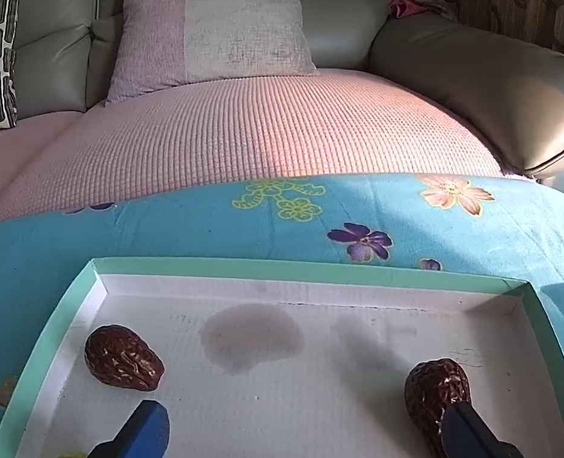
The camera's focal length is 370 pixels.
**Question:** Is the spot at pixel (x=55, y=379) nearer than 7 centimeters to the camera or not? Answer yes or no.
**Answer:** No

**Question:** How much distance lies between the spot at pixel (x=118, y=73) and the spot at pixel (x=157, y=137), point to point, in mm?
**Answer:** 319

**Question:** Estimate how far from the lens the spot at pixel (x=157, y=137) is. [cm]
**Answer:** 45.2

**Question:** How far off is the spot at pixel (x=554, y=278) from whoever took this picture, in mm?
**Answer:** 240

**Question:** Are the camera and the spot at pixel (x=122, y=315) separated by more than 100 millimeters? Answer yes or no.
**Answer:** Yes

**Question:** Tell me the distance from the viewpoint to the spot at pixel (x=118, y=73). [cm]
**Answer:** 64.0

